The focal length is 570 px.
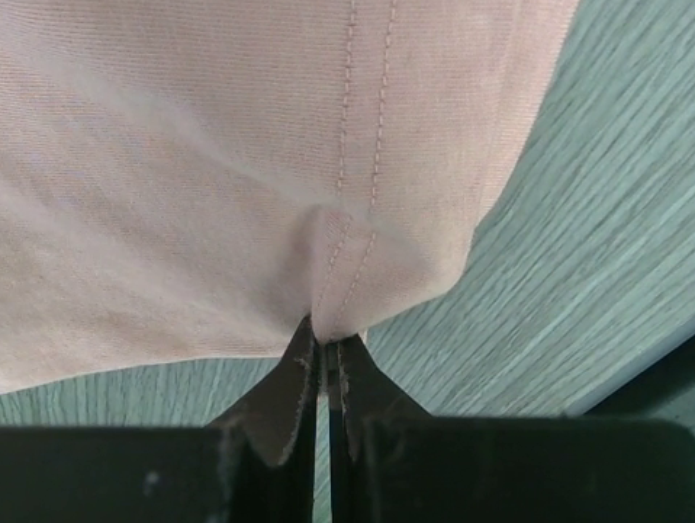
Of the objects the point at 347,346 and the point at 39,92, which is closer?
the point at 39,92

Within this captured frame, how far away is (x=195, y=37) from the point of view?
0.301 ft

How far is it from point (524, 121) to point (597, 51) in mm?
16

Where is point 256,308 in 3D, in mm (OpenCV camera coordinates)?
(-22, 11, 138)

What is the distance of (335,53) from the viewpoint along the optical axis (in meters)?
0.09

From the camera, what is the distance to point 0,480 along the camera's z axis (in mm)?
32

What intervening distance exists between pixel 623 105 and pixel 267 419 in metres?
0.08

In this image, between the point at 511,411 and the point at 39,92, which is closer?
the point at 39,92

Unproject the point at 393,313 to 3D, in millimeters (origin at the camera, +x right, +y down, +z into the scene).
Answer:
(11, 12, 137)

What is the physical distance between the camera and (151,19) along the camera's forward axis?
0.09 metres

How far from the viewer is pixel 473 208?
0.11 m

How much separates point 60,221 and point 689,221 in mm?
133

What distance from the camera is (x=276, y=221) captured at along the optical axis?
0.12m

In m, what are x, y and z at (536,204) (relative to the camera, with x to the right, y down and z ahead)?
(0.038, -0.012, 0.115)

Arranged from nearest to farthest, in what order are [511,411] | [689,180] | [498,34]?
[498,34]
[689,180]
[511,411]

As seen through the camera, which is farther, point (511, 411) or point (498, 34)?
point (511, 411)

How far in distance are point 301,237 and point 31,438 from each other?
9.0 centimetres

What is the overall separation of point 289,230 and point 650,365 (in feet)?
0.37

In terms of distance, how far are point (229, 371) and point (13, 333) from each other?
0.06 meters

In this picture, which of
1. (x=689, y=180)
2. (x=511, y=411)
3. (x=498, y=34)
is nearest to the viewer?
(x=498, y=34)

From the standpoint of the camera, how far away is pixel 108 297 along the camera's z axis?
143mm

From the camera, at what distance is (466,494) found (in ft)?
0.10

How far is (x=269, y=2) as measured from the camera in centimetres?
8.7
